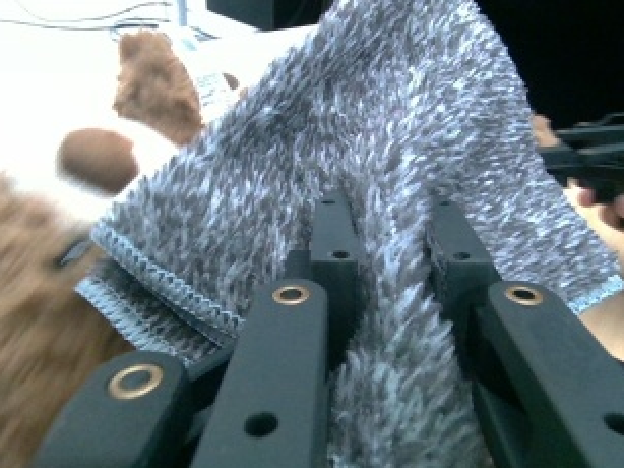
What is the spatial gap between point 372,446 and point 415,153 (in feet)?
0.23

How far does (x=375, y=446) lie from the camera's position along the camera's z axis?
0.07m

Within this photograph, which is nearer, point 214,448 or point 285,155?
point 214,448

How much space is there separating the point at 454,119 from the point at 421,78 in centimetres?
1.6

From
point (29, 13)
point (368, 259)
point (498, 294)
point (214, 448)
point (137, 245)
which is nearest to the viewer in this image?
point (214, 448)

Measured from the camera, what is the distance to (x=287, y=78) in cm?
12.3

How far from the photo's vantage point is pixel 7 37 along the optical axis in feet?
5.74

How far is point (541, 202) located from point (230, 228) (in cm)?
9.5

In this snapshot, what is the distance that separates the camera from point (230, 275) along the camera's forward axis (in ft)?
0.38

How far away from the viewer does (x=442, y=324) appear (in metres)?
0.08

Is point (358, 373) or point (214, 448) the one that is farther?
point (358, 373)

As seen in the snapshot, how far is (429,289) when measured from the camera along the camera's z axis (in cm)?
8.7

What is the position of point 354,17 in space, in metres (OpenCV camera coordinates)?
(0.012, -0.061, 0.123)

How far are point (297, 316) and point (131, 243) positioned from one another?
0.06 meters

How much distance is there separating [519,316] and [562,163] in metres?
0.21

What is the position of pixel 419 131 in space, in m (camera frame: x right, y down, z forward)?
(0.029, -0.028, 0.118)

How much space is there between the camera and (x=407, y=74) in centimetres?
12.9

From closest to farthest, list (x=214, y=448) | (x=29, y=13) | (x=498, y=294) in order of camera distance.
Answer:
(x=214, y=448) < (x=498, y=294) < (x=29, y=13)

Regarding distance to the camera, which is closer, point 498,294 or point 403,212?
point 498,294

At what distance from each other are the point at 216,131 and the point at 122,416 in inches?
3.27

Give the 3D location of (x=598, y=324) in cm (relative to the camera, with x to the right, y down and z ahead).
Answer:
(18.5, 5.9, 26.8)

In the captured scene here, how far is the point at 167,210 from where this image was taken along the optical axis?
0.381 ft

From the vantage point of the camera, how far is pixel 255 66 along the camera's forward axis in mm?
474
